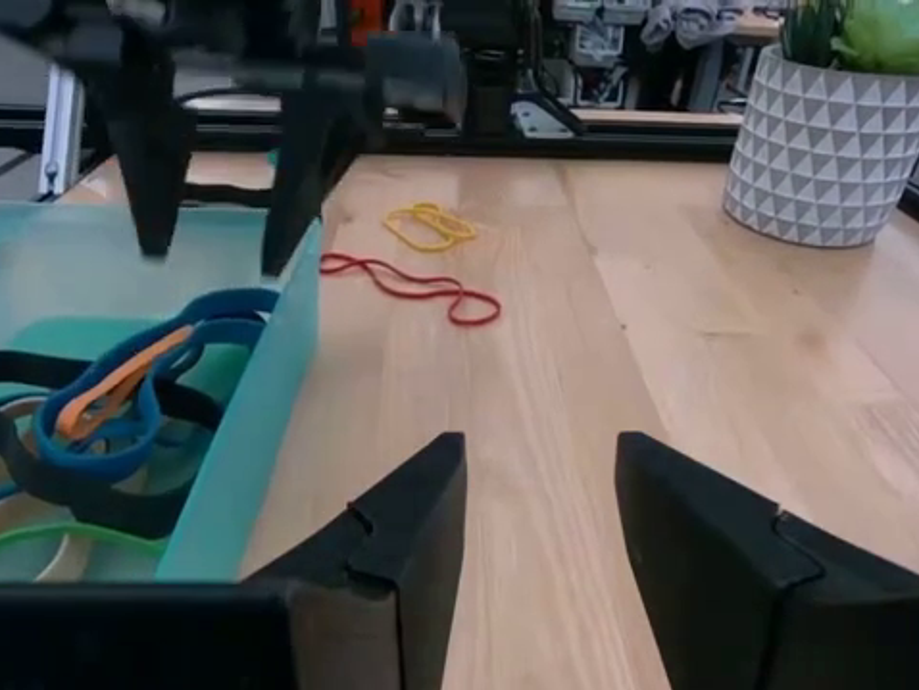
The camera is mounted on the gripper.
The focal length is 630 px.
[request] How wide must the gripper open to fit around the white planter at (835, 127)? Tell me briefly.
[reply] Probably around 12.3 centimetres.
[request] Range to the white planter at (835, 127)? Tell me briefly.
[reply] 42.9 centimetres, roughly.
